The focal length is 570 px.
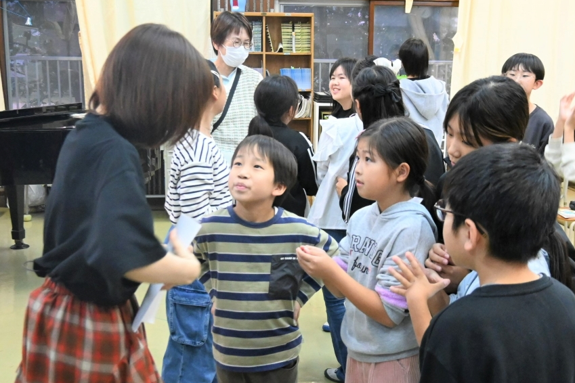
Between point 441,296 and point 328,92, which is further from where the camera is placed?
point 328,92

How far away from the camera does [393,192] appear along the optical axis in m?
1.55

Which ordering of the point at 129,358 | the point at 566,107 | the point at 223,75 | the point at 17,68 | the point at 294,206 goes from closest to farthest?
the point at 129,358 < the point at 566,107 < the point at 294,206 < the point at 223,75 < the point at 17,68

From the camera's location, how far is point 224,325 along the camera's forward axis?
5.35ft

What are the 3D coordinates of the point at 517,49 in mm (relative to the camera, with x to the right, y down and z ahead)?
(2410, -1497, 5940)

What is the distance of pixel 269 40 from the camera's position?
19.3 feet

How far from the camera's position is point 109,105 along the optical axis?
1.12 m

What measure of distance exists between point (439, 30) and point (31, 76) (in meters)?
4.40

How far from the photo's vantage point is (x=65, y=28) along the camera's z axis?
19.4 feet

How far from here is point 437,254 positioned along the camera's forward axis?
4.56ft

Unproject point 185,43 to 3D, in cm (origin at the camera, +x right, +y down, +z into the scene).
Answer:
(-21, -30, 115)

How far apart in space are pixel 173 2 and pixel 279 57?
121 centimetres

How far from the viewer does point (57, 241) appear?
112 cm

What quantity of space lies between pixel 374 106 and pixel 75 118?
10.1ft

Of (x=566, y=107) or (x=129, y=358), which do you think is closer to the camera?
(x=129, y=358)

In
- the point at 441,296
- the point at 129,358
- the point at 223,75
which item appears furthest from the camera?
the point at 223,75

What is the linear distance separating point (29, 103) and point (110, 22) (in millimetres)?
1313

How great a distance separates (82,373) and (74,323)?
4.1 inches

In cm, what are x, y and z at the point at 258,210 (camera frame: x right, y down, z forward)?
(-9, 5, 167)

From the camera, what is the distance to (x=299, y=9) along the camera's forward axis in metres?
6.11

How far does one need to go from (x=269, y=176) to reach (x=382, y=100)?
63 cm

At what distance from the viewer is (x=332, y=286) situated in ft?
4.75

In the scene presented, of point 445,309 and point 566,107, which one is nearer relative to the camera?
point 445,309
